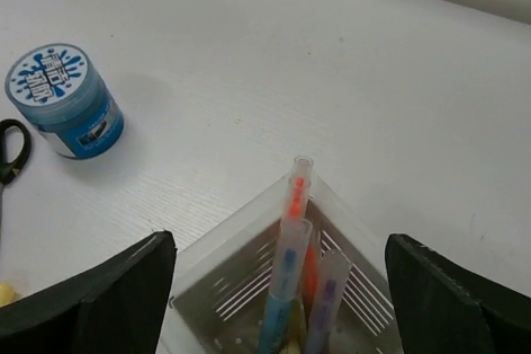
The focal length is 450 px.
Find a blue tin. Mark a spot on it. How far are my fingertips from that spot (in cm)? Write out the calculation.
Where the fingertips would meet: pixel (277, 243), depth: about 14.9 cm
Blue tin: pixel (54, 86), depth: about 32.0 cm
Ahead = object depth - fingertip depth = 32.0 - 14.9 = 17.1 cm
Right of the fingertips: about -16.2 cm
Down from the fingertips: about -8.9 cm
Total distance = sqrt(ahead^2 + right^2 + down^2) = sqrt(17.1^2 + (-16.2)^2 + (-8.9)^2) = 25.2 cm
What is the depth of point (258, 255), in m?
0.204
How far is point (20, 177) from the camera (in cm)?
36.5
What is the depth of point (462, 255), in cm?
31.5
